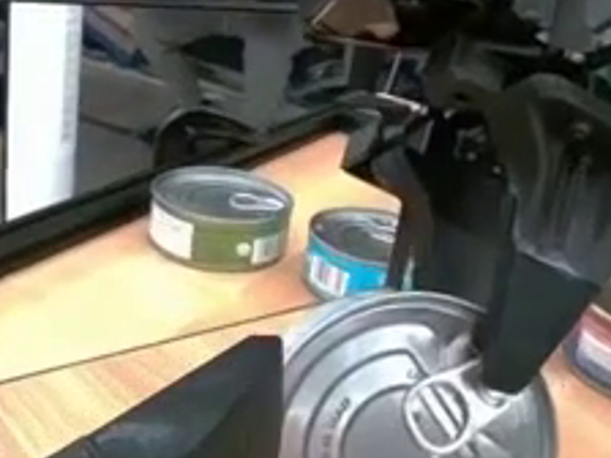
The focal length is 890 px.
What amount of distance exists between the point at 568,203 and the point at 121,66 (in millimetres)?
3995

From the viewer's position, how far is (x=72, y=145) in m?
2.298

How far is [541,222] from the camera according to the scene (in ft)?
0.764

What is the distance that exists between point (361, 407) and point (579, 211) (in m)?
0.080

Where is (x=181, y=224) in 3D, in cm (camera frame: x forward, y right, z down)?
(52.2, -7.0, -0.2)

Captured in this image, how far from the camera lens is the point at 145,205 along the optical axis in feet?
1.910

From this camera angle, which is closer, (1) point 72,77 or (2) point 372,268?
(2) point 372,268

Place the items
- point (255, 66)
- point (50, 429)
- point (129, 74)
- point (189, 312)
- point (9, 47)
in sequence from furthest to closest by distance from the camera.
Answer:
point (129, 74) → point (255, 66) → point (9, 47) → point (189, 312) → point (50, 429)

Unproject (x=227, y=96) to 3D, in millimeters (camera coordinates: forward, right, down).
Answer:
(3474, -291, -512)

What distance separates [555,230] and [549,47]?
53 mm

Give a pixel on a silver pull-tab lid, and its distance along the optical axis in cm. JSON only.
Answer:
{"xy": [402, 453], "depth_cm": 22.8}

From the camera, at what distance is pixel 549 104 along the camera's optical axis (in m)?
0.218

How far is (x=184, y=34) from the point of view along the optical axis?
136.42 inches

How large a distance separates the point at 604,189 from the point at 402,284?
0.202 m

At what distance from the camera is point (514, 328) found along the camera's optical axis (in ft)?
0.756

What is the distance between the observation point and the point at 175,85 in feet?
11.589

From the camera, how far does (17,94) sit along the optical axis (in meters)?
2.206

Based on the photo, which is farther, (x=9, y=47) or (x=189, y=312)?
(x=9, y=47)
